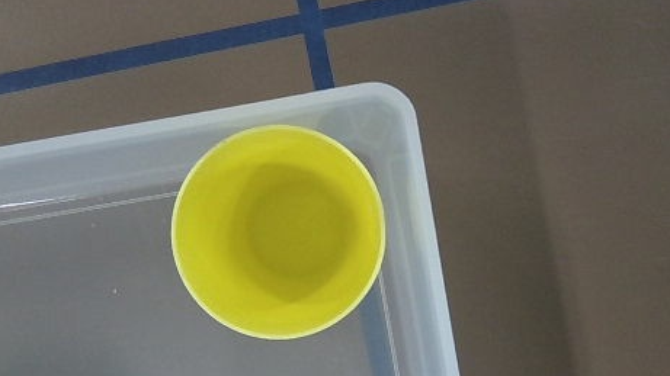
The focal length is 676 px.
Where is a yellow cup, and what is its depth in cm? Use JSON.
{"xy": [276, 231], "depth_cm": 30.4}
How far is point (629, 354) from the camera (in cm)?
32.3
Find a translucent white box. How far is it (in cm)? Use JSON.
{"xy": [438, 335], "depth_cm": 29.2}
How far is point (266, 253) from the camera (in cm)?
30.2
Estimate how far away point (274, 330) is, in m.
0.25
